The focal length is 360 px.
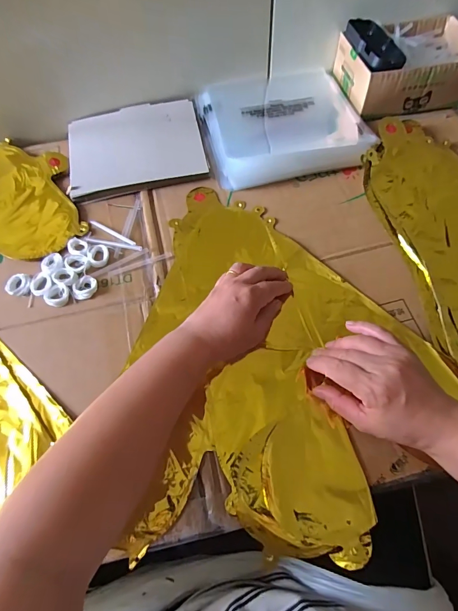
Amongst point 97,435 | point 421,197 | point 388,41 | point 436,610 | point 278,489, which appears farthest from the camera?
point 388,41

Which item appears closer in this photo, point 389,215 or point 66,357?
point 66,357

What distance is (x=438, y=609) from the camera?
0.397m

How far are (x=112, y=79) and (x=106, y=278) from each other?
0.356 metres

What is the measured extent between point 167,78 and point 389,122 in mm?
356

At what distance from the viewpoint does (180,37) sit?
58.6 cm

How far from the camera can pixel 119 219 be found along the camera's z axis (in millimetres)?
500

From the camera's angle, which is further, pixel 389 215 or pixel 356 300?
pixel 389 215

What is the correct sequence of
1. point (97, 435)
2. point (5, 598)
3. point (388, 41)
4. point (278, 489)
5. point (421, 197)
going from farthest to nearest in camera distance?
point (388, 41), point (421, 197), point (278, 489), point (97, 435), point (5, 598)

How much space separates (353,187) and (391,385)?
0.303 metres

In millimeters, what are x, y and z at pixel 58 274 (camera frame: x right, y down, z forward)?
(-211, -39, 447)

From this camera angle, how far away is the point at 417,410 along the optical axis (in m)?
0.316

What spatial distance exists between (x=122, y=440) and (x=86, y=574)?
7.5 centimetres

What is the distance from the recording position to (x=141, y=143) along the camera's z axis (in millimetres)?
560

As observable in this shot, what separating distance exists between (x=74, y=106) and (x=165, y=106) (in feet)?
0.483

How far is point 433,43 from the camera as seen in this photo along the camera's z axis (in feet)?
1.934

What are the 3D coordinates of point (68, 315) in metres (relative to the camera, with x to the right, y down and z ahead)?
(-0.191, 0.011, 0.429)

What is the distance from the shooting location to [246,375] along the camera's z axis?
384 mm

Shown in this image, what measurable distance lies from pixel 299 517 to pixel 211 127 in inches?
20.68

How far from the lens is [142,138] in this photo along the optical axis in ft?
1.854

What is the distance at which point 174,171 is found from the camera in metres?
0.528

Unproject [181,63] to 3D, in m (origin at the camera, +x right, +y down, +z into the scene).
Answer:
(-0.079, -0.400, 0.596)
